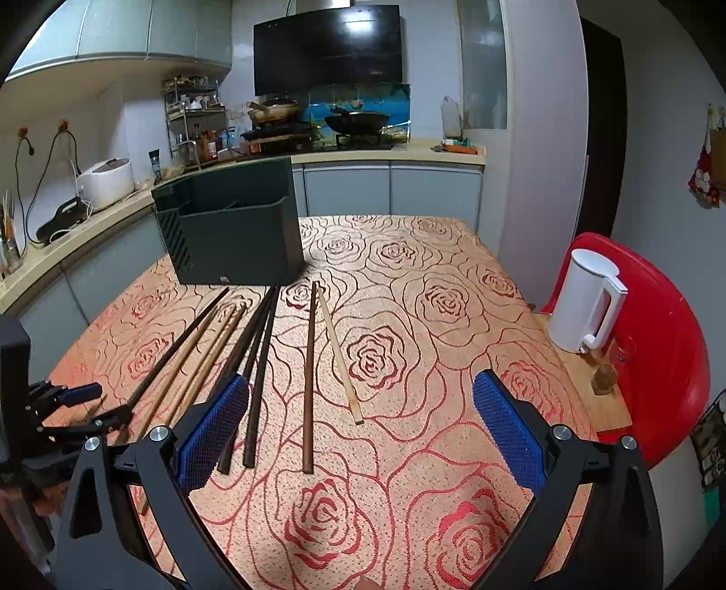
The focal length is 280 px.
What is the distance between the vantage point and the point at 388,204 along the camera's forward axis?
3.725 feet

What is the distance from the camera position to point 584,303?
47.8 cm

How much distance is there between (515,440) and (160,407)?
277mm

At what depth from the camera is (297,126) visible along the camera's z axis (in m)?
1.193

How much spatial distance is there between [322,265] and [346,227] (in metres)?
0.168

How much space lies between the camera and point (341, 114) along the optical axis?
3.384 ft

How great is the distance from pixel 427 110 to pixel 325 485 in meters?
1.723

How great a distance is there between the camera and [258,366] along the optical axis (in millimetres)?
244

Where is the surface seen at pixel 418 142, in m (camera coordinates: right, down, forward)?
(0.335, -0.897, 1.420)

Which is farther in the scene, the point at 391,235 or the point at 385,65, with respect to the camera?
the point at 385,65

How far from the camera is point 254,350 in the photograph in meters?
0.263

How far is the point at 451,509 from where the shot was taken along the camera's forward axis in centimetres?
13.5

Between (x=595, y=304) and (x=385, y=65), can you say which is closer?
(x=595, y=304)

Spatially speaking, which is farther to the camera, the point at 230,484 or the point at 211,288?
the point at 211,288

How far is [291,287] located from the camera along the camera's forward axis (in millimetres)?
367

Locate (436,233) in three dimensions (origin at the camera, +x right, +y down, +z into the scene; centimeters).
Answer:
(14.4, -12.1, 51.0)

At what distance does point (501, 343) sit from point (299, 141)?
4.603 ft

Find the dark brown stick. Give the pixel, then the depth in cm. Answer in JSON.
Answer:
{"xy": [310, 372], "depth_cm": 23.9}
